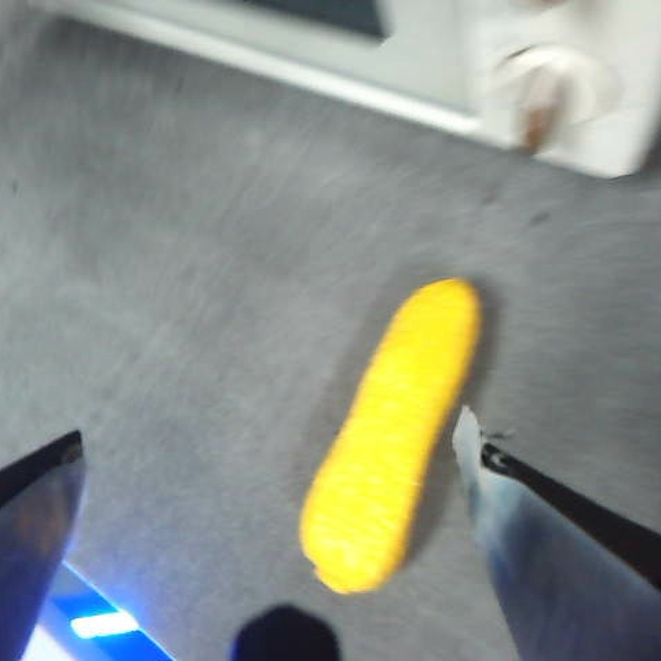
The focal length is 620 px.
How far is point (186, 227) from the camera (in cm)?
33.3
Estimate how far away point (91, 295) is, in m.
0.340
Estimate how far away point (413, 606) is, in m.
0.080
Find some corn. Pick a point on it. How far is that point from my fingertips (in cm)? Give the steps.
Where the fingertips would meet: pixel (276, 448), depth ≈ 13.4 cm
Corn: pixel (411, 391), depth ≈ 25.8 cm
Forward = object depth - fingertip depth = 25.8 - 13.4 = 12.4 cm
Right of the fingertips ≈ 5.6 cm
Down from the fingertips ≈ 0.0 cm
Straight-line distance = sqrt(forward^2 + right^2 + down^2) = sqrt(12.4^2 + 5.6^2 + 0.0^2) = 13.6 cm
